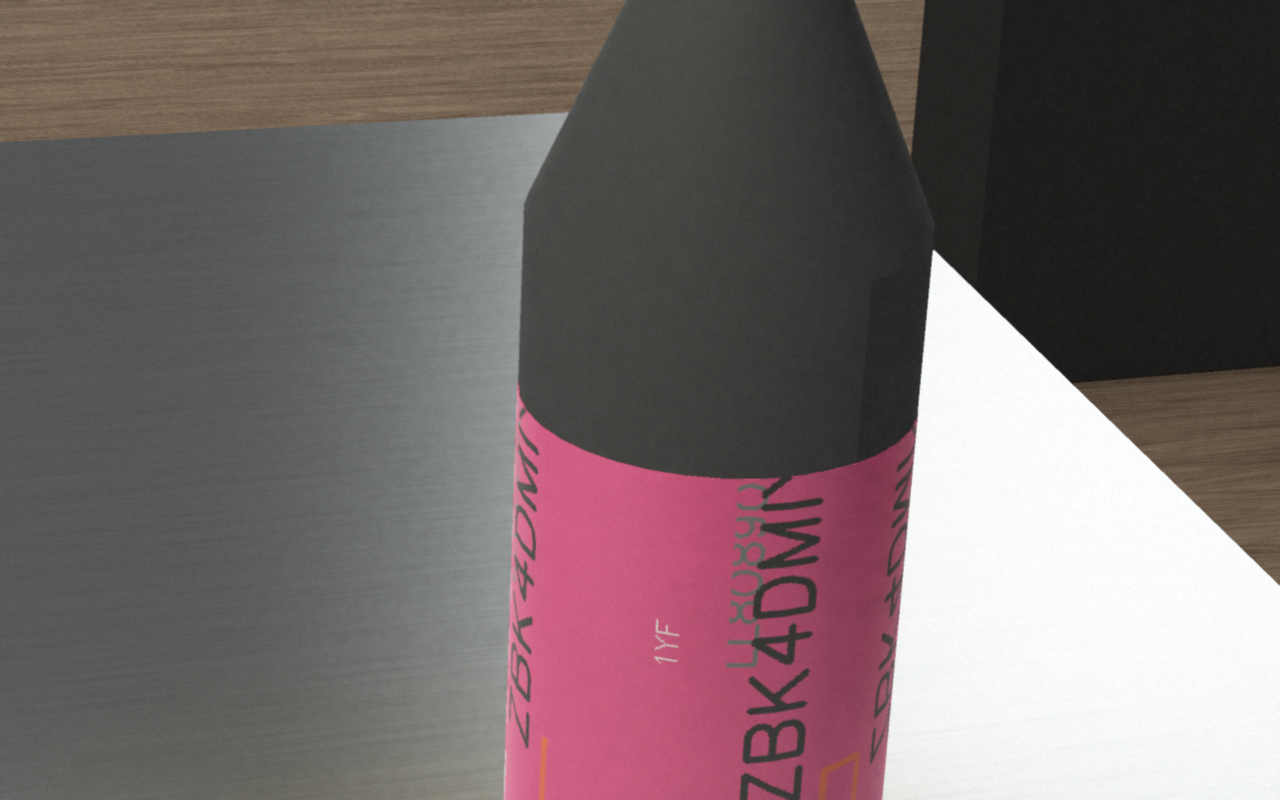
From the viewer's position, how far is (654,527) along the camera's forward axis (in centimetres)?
54.0

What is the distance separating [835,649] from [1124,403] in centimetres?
222.6

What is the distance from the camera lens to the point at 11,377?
0.92 m

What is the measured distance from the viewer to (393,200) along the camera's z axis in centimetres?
108.0

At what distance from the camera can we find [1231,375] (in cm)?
281.7

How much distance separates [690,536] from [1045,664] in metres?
0.27

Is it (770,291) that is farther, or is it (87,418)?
(87,418)

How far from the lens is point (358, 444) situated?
891 mm

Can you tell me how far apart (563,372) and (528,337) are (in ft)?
0.05

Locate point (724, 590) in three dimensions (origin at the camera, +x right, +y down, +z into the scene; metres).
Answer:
(0.015, 0.035, 0.544)

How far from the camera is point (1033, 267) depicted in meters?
2.71

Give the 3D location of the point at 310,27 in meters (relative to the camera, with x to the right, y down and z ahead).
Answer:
(-0.403, -0.455, 3.668)

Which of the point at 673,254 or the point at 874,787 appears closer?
the point at 673,254

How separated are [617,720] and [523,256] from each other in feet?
0.29

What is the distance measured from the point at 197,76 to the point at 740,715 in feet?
9.85

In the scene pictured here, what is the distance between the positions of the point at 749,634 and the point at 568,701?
0.131ft

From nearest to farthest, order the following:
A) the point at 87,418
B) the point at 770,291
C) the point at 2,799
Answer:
the point at 770,291, the point at 2,799, the point at 87,418

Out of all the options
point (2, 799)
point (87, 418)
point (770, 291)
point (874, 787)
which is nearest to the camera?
point (770, 291)

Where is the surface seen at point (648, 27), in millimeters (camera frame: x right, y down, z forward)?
(1, -65, 526)

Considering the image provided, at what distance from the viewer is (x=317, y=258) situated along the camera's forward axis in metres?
1.02

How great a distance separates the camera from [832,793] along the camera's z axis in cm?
57.2

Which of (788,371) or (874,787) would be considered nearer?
(788,371)

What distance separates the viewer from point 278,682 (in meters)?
0.76
